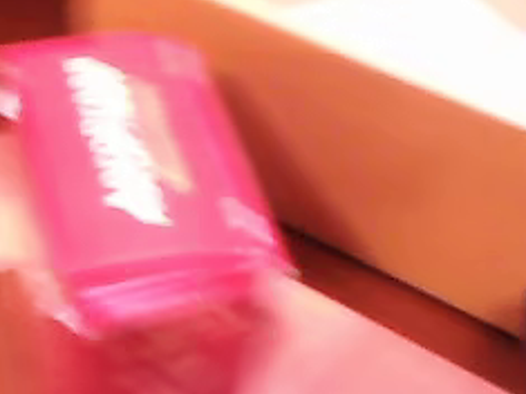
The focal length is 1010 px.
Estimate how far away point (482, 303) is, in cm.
25.3
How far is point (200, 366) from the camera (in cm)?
19.6
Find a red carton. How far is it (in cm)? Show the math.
Pixel: (164, 251)
Edge pixels: (42, 274), (274, 226)
Apparent span = sqrt((274 - 42)^2 + (274 - 226)^2) = 237 px
Real span ≈ 4.6 cm
Distance from the camera = focal length * real span / apparent span = 1010 * 4.6 / 237 = 19.6 cm
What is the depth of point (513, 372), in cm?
25.0
